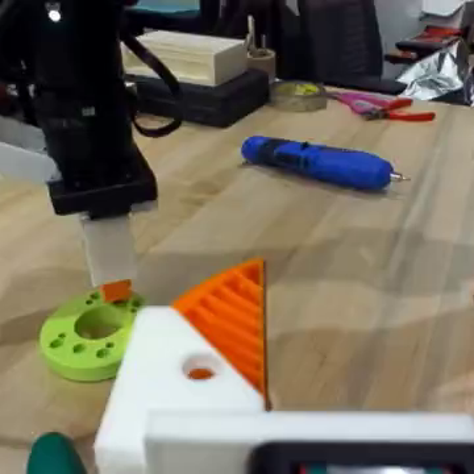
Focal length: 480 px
the screwdriver at pixel (316, 162) grasp width: 4.7 cm.
longest side of the screwdriver at pixel (316, 162): 21.6 cm.
the screwdriver at pixel (316, 162) z distance from camera: 60.9 cm.
